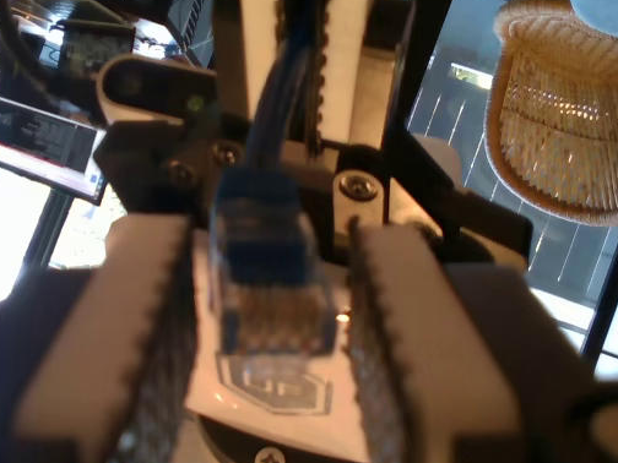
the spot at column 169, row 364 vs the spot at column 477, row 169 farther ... The spot at column 477, row 169.
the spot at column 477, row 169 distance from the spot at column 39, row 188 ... 1.44 metres.
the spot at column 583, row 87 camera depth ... 2.12 metres.
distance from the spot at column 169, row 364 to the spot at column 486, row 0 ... 2.70 metres.
